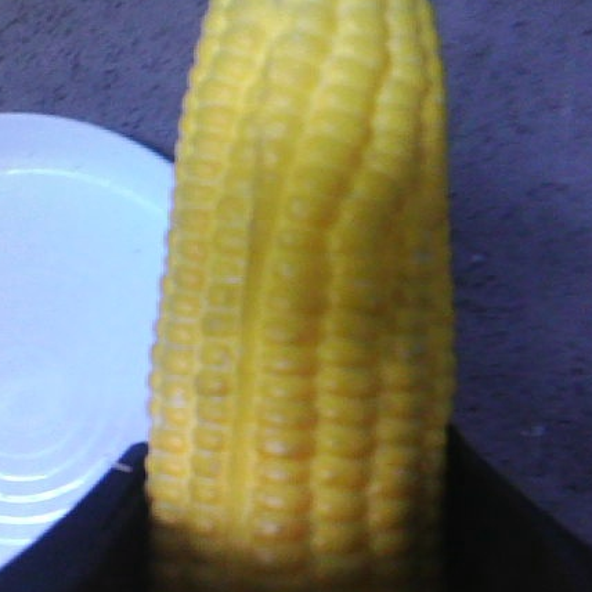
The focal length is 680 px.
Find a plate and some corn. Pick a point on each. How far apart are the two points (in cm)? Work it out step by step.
Plate: at (6, 233), depth ≈ 24.0 cm
Corn: at (302, 381), depth ≈ 8.9 cm
Offset in the image plane ≈ 10.5 cm
Depth offset = 24.0 − 8.9 = 15.1 cm
Total distance = √(offset in the image plane² + depth offset²) = √(10.5² + 15.1²) = 18.4 cm
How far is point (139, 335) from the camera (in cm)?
23.1
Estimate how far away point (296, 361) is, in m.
0.09
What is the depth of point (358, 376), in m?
0.09
